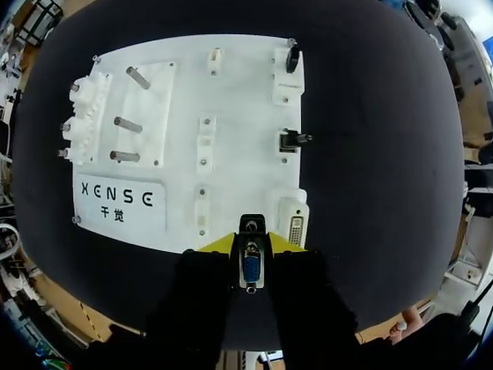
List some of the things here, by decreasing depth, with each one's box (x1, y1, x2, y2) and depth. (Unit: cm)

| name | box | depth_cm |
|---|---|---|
| white plastic board | [73, 35, 304, 253] | 18.0 |
| metal peg | [110, 151, 140, 162] | 12.8 |
| metal peg | [114, 116, 143, 133] | 12.7 |
| metal peg | [126, 66, 151, 90] | 12.5 |

